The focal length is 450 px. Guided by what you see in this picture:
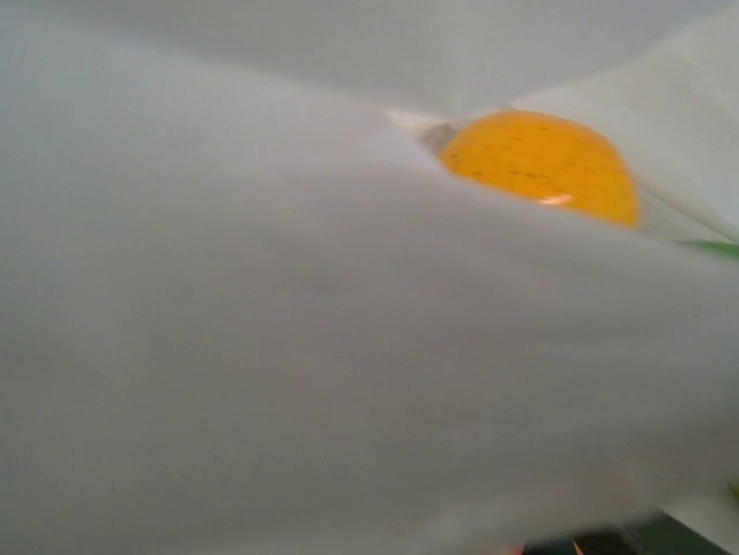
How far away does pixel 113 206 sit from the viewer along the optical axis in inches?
8.88

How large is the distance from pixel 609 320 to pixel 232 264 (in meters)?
0.185

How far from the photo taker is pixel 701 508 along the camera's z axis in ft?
0.576

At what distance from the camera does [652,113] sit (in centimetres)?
28.4

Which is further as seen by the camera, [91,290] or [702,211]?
[702,211]

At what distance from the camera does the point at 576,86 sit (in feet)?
0.937

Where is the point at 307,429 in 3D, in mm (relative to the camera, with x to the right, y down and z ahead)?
(-23, 63, 184)

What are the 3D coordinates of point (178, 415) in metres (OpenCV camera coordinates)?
(-0.077, 0.058, 0.184)

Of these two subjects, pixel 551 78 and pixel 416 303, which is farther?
pixel 551 78

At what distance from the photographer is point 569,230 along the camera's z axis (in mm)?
219

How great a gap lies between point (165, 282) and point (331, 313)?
0.270ft

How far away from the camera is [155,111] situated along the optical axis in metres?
0.245

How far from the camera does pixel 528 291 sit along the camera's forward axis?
0.709 ft

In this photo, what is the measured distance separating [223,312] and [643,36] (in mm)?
348

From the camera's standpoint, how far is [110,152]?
0.232 metres

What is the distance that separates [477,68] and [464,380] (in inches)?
7.88

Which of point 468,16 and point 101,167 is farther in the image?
point 468,16

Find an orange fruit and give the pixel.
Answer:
(542, 165)
